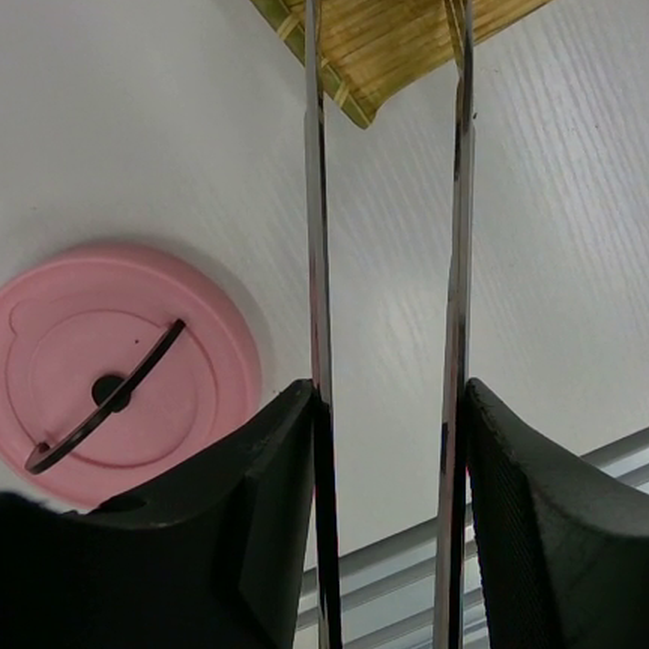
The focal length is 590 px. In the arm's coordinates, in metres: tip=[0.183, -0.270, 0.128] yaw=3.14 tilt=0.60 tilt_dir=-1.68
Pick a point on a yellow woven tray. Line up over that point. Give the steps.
Yellow woven tray: pixel (383, 27)
Spot straight below the gripper: (371, 291)
Error right in the picture ≈ 0.006 m
Error up in the picture ≈ 0.102 m
Picture right, in the arm's axes = (cos(yaw), sin(yaw)) = (cos(3.14), sin(3.14)) = (-1.000, 0.002)
Picture up, in the arm's axes = (-sin(yaw), cos(yaw)) = (-0.002, -1.000)
Move = error right * picture right + error up * picture up = 0.006 * (-1.000, 0.002) + 0.102 * (-0.002, -1.000) = (-0.006, -0.102) m
Target = tip + move = (0.183, -0.270) + (-0.006, -0.102) = (0.177, -0.372) m
Distance to move = sqrt((-0.006)^2 + (-0.102)^2) = 0.102 m
Lined up already (within 0.02 m)? 0.102 >= 0.02, so no
